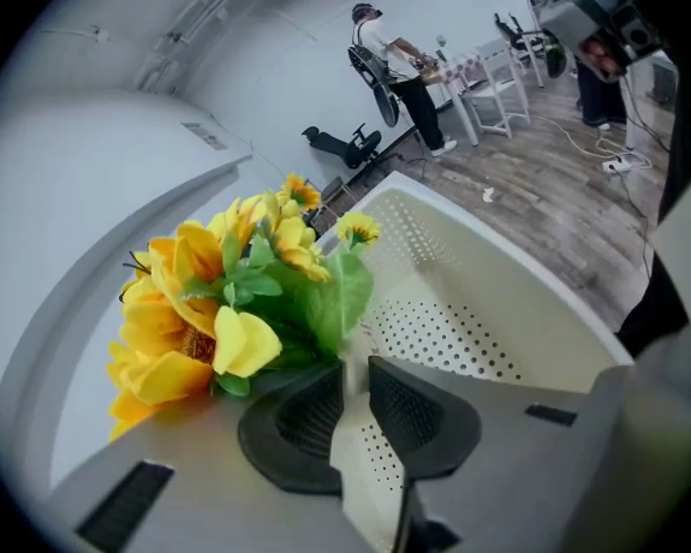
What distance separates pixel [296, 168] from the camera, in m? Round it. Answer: around 2.39 m
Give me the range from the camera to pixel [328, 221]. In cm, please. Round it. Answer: around 221 cm
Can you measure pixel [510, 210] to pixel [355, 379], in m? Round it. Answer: around 1.33 m
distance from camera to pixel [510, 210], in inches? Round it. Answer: around 33 in
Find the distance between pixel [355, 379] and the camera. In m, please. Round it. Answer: around 0.10 m
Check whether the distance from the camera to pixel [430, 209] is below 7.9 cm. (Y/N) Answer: N
